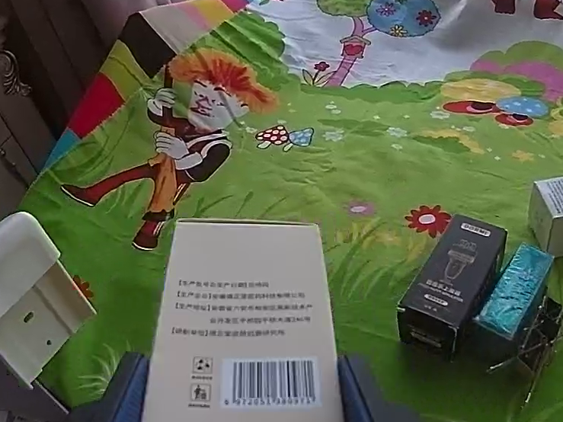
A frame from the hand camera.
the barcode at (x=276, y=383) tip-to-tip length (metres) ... 0.023
